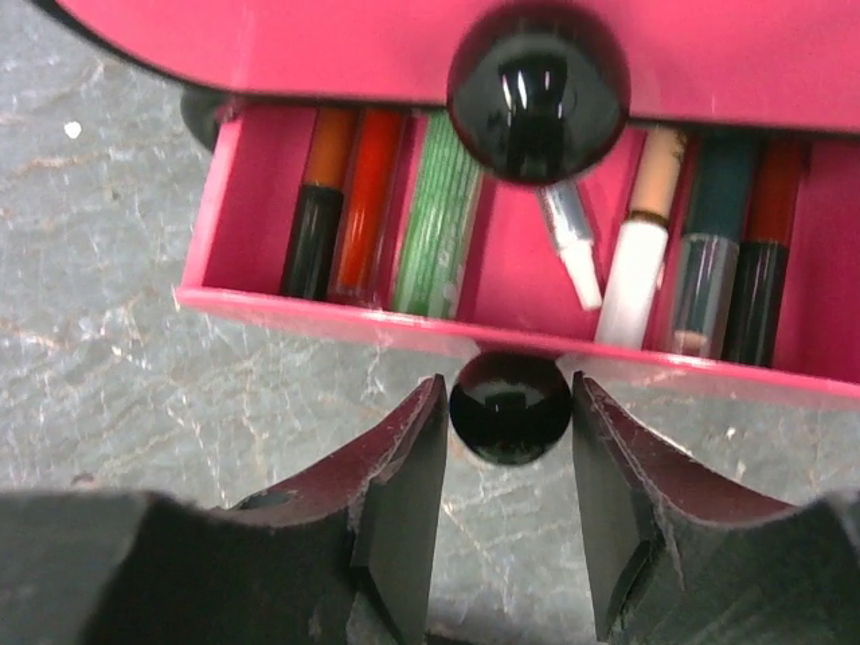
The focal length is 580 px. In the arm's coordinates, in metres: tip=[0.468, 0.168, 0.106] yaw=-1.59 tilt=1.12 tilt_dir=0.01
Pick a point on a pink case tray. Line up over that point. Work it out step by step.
Pink case tray: pixel (519, 309)
Going straight down, the gripper lands at: (508, 389)
Error right in the picture ≈ 0.002 m
Error up in the picture ≈ 0.028 m
Picture right, in the arm's axes = (cos(yaw), sin(yaw)) = (cos(-1.59), sin(-1.59)) = (-0.019, -1.000)
Picture up, in the arm's axes = (-sin(yaw), cos(yaw)) = (1.000, -0.019)
Move = error right · picture right + error up · picture up = 0.002 · (-0.019, -1.000) + 0.028 · (1.000, -0.019) = (0.028, -0.003) m
Target = tip + move = (0.468, 0.168) + (0.028, -0.003) = (0.496, 0.165) m
Length of the move = √(0.028² + (-0.003)²) = 0.028 m
Already lined up (within 0.02 m)? 0.028 ≥ 0.02, so no
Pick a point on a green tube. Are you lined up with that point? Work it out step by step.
Green tube: pixel (448, 184)
Going straight down, the gripper lands at: (508, 389)
Error right in the picture ≈ -0.016 m
Error up in the picture ≈ 0.057 m
Picture right, in the arm's axes = (cos(yaw), sin(yaw)) = (cos(-1.59), sin(-1.59)) = (-0.019, -1.000)
Picture up, in the arm's axes = (-sin(yaw), cos(yaw)) = (1.000, -0.019)
Move = error right · picture right + error up · picture up = -0.016 · (-0.019, -1.000) + 0.057 · (1.000, -0.019) = (0.057, 0.015) m
Target = tip + move = (0.468, 0.168) + (0.057, 0.015) = (0.525, 0.183) m
Length of the move = √(0.057² + 0.015²) = 0.059 m
Lined up (within 0.02 m)? 0.059 ≥ 0.02, so no
